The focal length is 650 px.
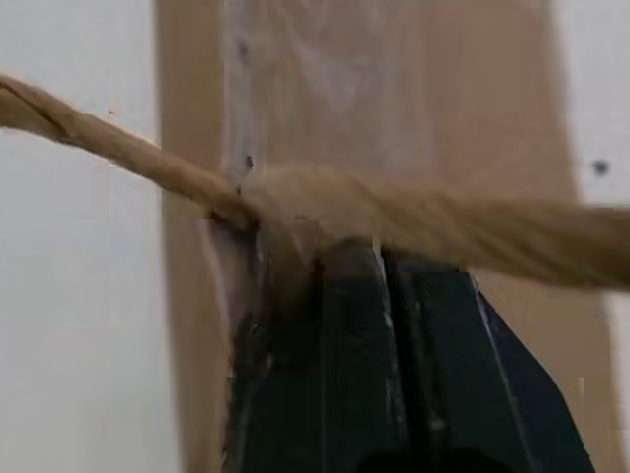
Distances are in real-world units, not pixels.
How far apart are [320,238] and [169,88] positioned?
10.9cm

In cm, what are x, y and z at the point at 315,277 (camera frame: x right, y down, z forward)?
(0.0, 0.5, 7.5)

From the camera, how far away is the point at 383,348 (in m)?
0.067

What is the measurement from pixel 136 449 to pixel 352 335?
0.390 feet

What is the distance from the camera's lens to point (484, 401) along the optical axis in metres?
0.063

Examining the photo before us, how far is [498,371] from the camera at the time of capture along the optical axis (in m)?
0.065

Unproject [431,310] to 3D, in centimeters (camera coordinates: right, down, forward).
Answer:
(1.2, 0.8, 6.9)

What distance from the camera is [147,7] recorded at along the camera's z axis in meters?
0.180

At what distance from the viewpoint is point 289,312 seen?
0.238 feet

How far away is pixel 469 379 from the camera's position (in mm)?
64

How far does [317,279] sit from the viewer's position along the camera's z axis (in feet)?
0.245

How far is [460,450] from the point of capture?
0.196ft

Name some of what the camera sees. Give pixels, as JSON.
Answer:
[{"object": "thin tan twisted string handle", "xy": [40, 119]}]
